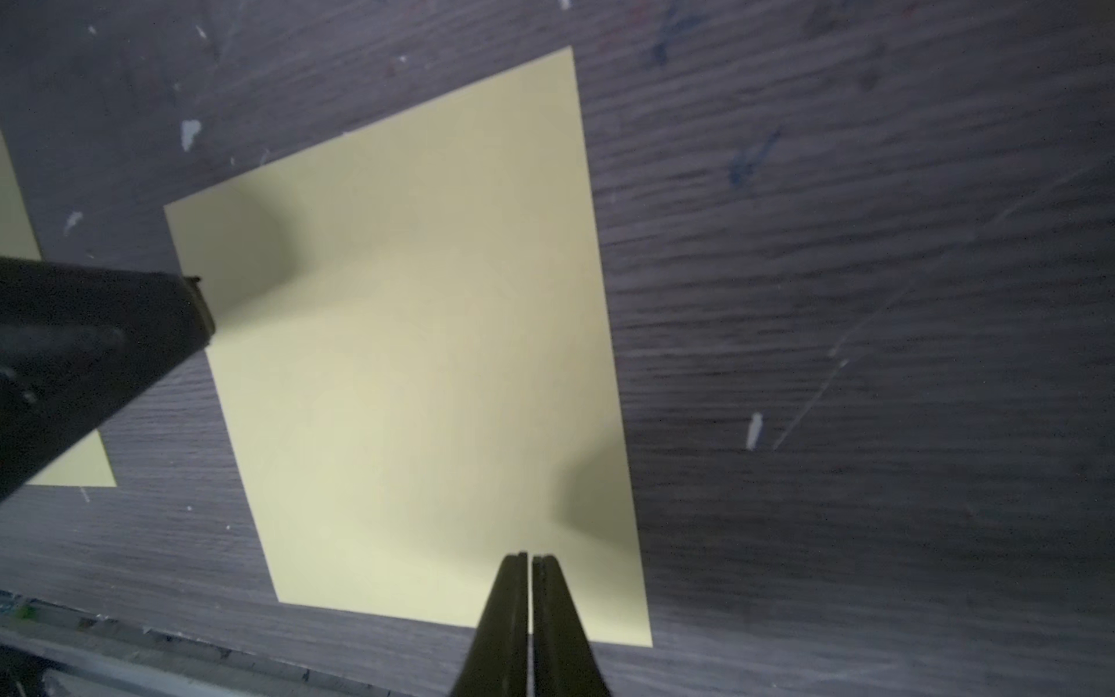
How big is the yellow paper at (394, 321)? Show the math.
Real size: about 14.4 cm
Edges: (368, 127), (435, 621)
Apparent size = sqrt((435 - 368)^2 + (621 - 127)^2) = 499 px
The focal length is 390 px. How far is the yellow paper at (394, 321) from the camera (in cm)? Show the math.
Distance = focal length * real size / apparent size = 390 * 14.4 / 499 = 11.3 cm
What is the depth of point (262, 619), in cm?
16.2
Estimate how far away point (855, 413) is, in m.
0.083
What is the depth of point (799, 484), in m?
0.089
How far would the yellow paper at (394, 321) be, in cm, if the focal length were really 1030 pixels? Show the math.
Distance = focal length * real size / apparent size = 1030 * 14.4 / 499 = 29.7 cm
